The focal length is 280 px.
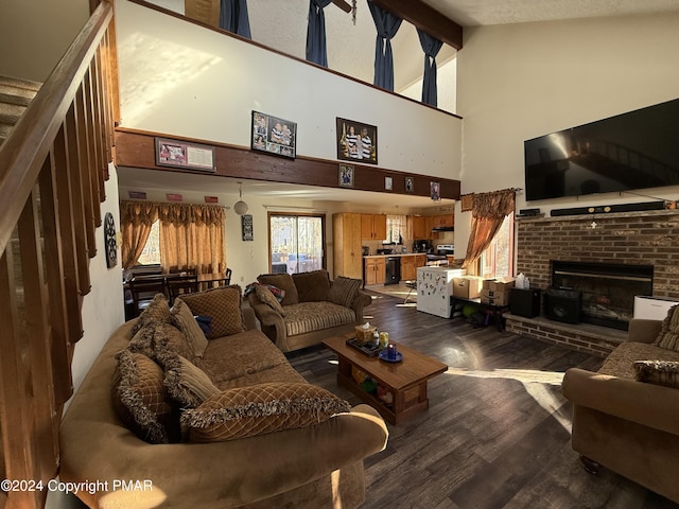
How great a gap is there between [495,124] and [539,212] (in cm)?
162

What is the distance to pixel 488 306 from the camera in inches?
162

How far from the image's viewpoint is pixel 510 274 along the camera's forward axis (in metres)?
4.46

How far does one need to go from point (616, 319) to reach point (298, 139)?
443cm

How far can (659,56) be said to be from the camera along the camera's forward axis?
305 cm

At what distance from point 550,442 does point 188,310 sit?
284 cm

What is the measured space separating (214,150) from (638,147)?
462cm

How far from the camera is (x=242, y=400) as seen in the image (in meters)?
1.00

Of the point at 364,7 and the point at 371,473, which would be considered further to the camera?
the point at 364,7

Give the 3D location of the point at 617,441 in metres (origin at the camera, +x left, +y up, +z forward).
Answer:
(-1.49, -1.00, 1.51)

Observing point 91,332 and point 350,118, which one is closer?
point 91,332

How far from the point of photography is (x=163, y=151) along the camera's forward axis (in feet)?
8.84

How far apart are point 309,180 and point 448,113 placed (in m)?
3.00

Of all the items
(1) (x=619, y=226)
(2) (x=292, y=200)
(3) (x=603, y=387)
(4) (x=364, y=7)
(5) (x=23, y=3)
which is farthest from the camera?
(2) (x=292, y=200)

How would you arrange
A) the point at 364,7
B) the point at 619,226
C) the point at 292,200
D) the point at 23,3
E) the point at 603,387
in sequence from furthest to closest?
1. the point at 292,200
2. the point at 364,7
3. the point at 619,226
4. the point at 23,3
5. the point at 603,387

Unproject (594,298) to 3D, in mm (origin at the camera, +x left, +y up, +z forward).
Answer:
(-3276, -565, 3615)

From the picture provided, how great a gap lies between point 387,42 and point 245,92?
104 inches

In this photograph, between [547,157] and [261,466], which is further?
[547,157]

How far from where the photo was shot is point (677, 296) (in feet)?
9.68

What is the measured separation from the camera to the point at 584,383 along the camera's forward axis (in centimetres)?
154

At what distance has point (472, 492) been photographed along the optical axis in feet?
5.03

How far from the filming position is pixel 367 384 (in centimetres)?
242

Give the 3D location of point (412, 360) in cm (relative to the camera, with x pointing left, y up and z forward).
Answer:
(-60, -87, 231)
